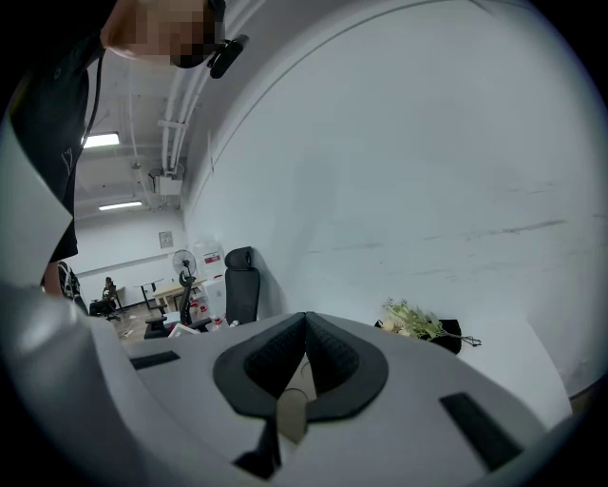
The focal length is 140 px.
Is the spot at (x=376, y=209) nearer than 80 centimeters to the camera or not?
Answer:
yes
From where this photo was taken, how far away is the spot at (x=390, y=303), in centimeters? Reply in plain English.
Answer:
From where the picture was taken, the spot at (x=390, y=303) is about 42.6 centimeters away.
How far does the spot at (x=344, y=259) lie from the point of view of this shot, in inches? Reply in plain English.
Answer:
The depth of the spot at (x=344, y=259) is 22.4 inches.
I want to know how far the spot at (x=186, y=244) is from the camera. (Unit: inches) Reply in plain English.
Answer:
Along the camera's viewing axis, the spot at (x=186, y=244) is 166.8 inches out.
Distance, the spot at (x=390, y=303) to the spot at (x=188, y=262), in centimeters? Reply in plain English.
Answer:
Measured in 3D, the distance from the spot at (x=390, y=303) to the spot at (x=188, y=262) is 481.9 centimeters.
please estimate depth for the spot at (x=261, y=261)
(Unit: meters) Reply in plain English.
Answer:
The distance between the lens and the spot at (x=261, y=261) is 0.970 meters.
